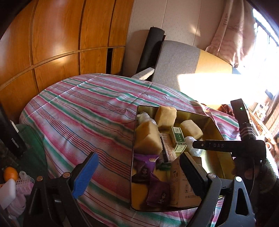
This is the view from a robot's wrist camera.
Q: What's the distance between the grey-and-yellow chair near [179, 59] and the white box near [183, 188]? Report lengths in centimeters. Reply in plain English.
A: The real-world distance between the grey-and-yellow chair near [179, 59] and the white box near [183, 188] is approximately 103.0 cm.
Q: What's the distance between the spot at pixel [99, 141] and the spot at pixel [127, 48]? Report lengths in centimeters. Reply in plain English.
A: The real-world distance between the spot at pixel [99, 141] and the spot at pixel [127, 48] is approximately 134.2 cm.
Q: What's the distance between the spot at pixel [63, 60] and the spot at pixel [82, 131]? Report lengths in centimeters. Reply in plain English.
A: The real-world distance between the spot at pixel [63, 60] and the spot at pixel [82, 131] is approximately 61.8 cm.
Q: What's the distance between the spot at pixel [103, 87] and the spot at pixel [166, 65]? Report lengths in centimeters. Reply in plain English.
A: The real-world distance between the spot at pixel [103, 87] and the spot at pixel [166, 65] is approximately 71.2 cm.
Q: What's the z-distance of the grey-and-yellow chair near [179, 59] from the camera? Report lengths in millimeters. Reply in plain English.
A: The grey-and-yellow chair near [179, 59] has a depth from the camera of 828 mm.
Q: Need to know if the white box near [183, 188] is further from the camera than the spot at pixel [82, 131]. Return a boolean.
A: false
